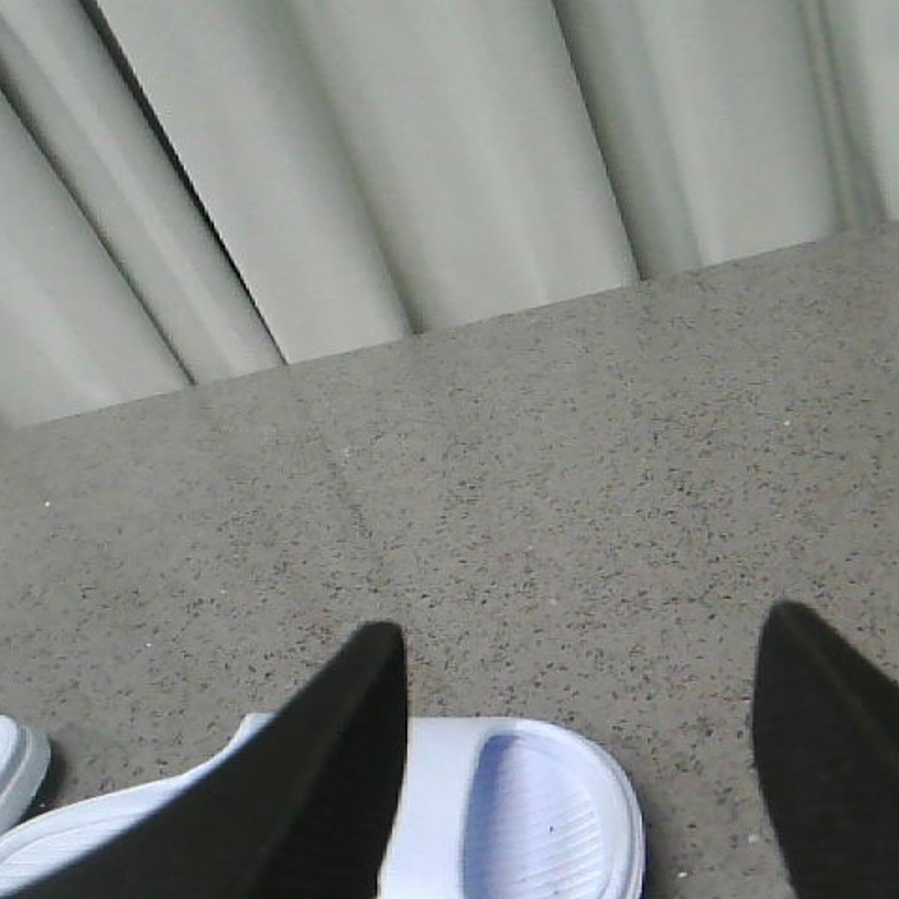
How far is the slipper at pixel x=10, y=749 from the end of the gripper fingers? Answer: 35 cm.
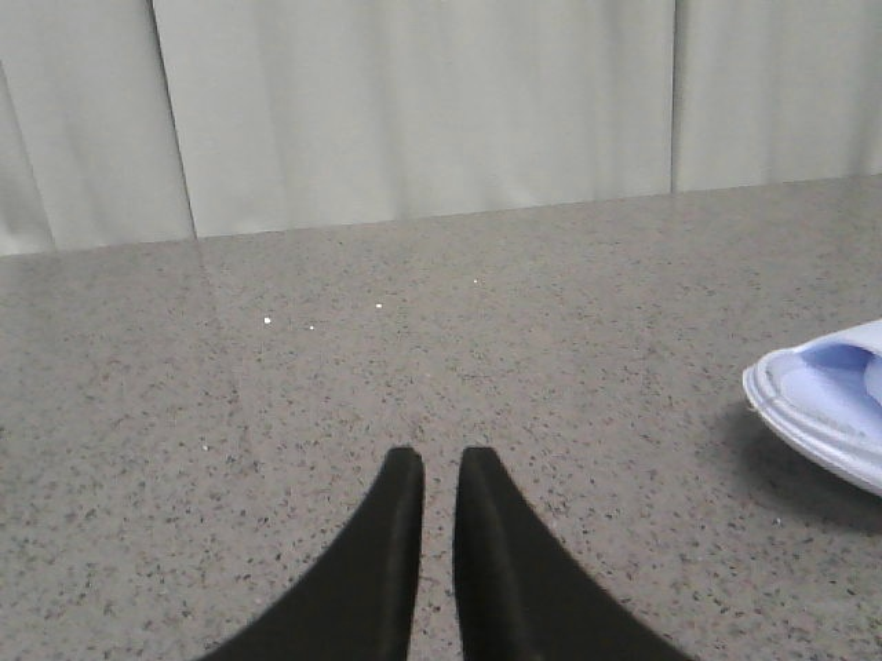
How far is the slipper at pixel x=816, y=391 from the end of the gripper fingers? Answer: 20 cm.
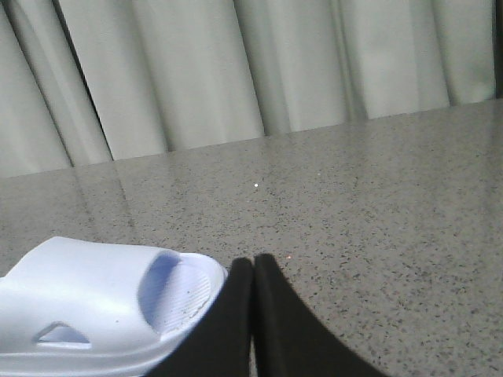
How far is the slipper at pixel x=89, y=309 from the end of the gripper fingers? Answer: 14 cm.
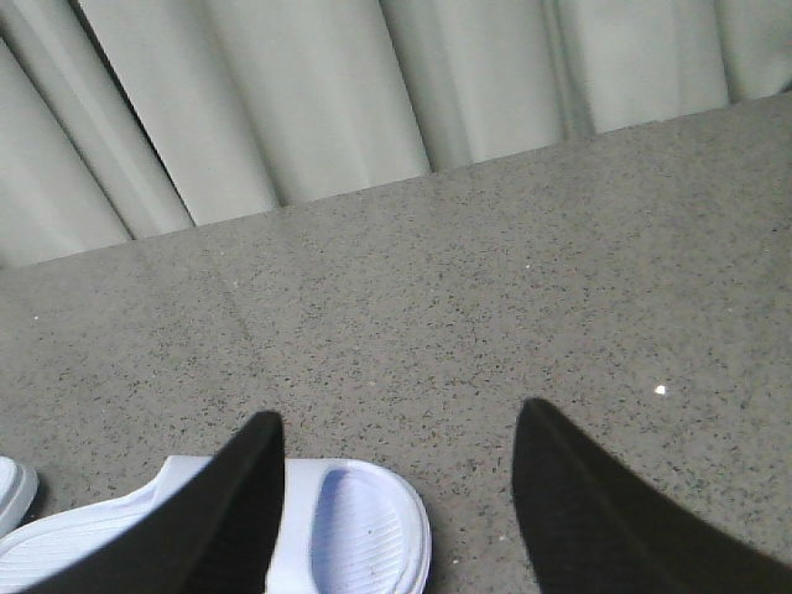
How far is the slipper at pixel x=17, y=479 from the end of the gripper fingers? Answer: 35 cm.
